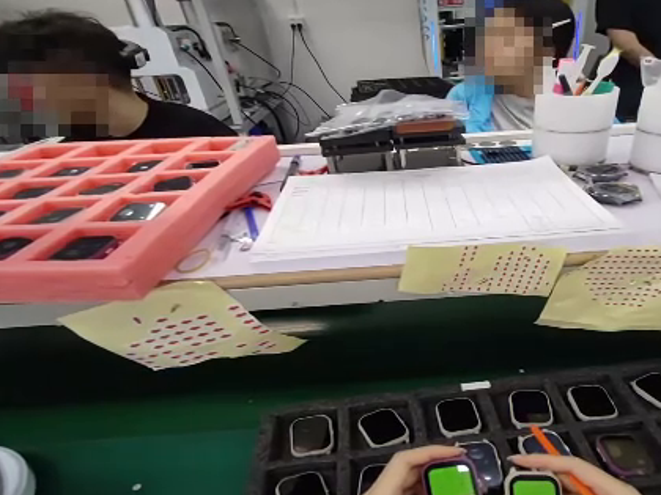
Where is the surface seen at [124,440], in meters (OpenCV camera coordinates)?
(-0.208, 0.271, 0.577)

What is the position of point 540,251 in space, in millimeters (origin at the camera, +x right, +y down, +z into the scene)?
(158, 4, 353)

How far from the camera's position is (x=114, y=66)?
3.754 ft

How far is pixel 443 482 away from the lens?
334 mm

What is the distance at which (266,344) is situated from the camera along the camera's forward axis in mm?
468

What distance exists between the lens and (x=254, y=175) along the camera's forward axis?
0.579 metres

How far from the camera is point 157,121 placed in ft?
4.187

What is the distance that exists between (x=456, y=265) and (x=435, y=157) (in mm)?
349

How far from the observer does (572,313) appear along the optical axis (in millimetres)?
395

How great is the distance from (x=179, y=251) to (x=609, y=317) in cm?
37.0

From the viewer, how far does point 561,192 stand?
17.51 inches

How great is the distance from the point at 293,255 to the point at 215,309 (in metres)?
0.085

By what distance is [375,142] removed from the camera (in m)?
0.572

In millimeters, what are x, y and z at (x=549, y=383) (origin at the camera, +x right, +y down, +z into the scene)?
(221, 183, 472)

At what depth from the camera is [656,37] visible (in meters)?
1.584
